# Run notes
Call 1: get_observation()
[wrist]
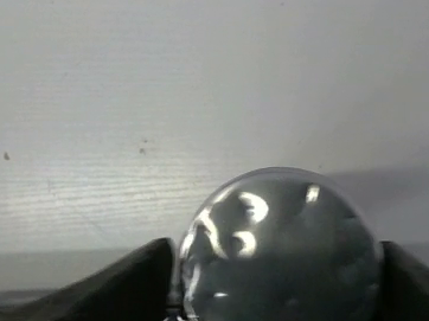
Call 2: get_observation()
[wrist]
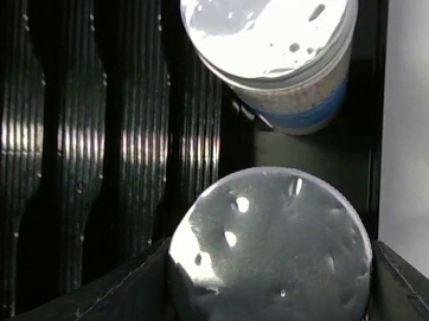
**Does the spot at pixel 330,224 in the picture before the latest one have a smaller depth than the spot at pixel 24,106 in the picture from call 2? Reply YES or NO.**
YES

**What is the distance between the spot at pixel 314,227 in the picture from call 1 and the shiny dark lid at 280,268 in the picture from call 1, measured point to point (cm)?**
1.4

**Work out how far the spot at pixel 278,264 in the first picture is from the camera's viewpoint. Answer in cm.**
11.9

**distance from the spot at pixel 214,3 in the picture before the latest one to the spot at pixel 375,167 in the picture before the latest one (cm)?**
13.1

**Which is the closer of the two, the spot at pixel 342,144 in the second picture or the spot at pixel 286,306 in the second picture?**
spot at pixel 286,306 in the second picture

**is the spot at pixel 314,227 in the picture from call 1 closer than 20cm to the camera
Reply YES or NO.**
YES

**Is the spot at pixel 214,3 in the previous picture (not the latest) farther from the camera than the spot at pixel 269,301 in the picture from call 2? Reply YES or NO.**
YES

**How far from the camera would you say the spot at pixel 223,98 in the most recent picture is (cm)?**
29.3

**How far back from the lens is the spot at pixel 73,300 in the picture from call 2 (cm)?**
9.9

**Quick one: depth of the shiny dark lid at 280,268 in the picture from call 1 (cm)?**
11.8

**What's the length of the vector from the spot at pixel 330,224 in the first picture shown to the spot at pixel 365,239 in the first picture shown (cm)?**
1.1

